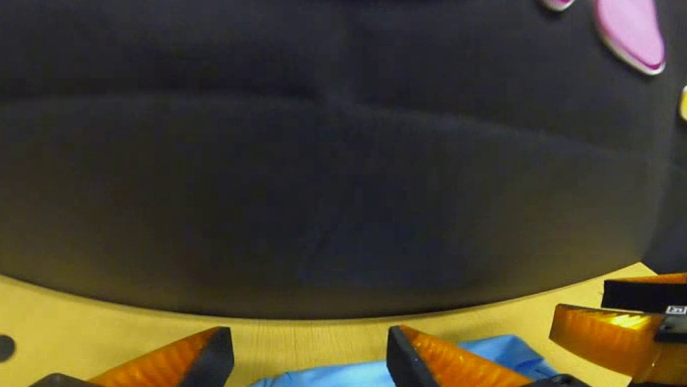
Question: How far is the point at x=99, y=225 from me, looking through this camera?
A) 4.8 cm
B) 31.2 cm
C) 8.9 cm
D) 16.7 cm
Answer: D)

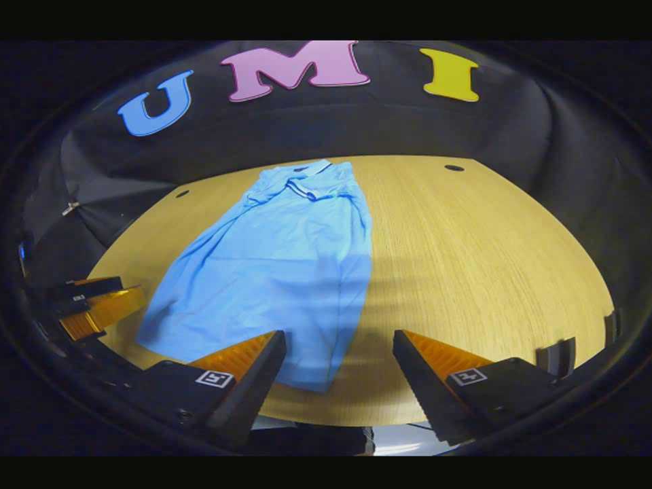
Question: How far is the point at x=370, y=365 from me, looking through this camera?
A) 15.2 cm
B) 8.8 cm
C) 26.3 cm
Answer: A)

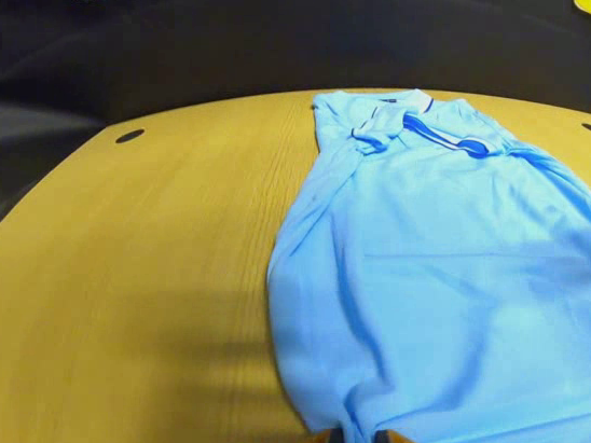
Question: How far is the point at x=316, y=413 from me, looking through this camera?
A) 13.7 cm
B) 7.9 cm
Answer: A)

